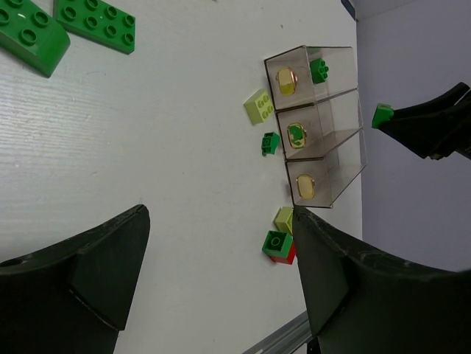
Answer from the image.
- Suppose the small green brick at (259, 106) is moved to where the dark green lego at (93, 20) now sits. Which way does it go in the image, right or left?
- Left
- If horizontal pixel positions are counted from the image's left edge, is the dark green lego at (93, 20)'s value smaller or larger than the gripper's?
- Smaller
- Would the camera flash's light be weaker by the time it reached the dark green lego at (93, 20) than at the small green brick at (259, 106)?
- No
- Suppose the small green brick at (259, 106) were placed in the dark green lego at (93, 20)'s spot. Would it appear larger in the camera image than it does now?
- Yes
